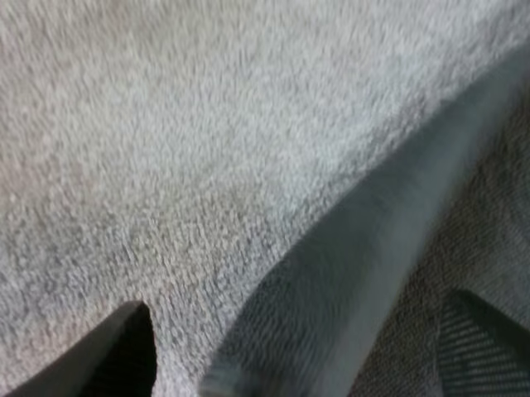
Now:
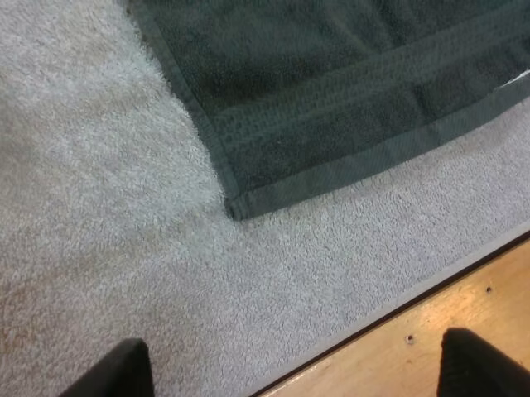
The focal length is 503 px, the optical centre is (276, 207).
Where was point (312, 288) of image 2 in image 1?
out of view
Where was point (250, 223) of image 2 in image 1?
out of view
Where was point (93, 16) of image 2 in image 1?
out of view
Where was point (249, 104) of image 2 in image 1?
out of view
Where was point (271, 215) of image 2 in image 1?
out of view
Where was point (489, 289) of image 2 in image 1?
out of view
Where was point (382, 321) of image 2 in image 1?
out of view
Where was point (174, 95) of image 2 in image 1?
out of view
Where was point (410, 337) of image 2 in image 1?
out of view
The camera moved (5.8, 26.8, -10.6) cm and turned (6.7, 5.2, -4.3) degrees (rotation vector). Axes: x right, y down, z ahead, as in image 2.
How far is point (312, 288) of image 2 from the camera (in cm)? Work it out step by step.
Match in image 1: out of view, so can't triangulate
Depth: about 30.6 cm
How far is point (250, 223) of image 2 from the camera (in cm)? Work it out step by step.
Match in image 1: out of view, so can't triangulate
Depth: about 29.7 cm
